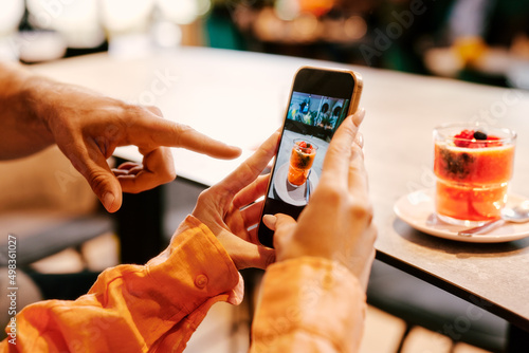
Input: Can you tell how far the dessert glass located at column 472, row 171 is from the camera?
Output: The dessert glass located at column 472, row 171 sits about 63.3 cm away.
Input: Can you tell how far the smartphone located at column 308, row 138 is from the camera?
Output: The smartphone located at column 308, row 138 sits about 58.1 cm away.
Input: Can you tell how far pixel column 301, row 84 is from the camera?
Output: Pixel column 301, row 84 sits about 59.5 cm away.
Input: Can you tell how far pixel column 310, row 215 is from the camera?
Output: Pixel column 310, row 215 sits about 47.2 cm away.
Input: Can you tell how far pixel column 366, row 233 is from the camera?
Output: Pixel column 366, row 233 sits about 48.2 cm away.
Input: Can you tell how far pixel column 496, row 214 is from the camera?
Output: Pixel column 496, row 214 sits about 63.5 cm away.
